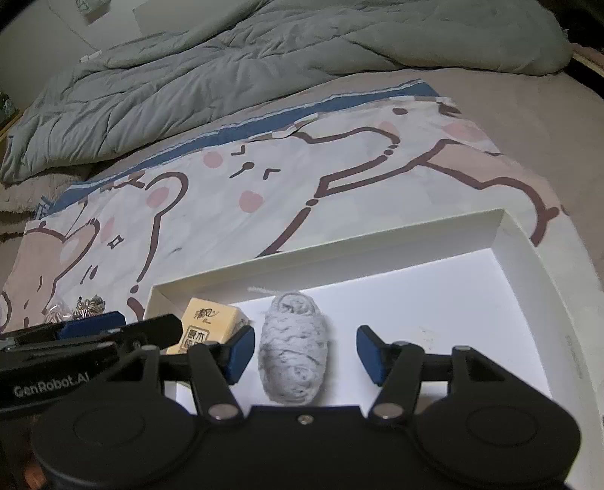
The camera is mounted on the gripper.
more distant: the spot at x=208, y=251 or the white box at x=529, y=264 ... The spot at x=208, y=251
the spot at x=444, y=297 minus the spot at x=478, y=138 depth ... -9.6 centimetres
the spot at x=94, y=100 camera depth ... 50.9 centimetres
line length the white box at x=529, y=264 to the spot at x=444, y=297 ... 7.8 centimetres
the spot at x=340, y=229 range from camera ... 27.8 centimetres
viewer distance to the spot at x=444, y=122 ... 33.7 centimetres
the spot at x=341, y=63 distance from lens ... 51.0 centimetres
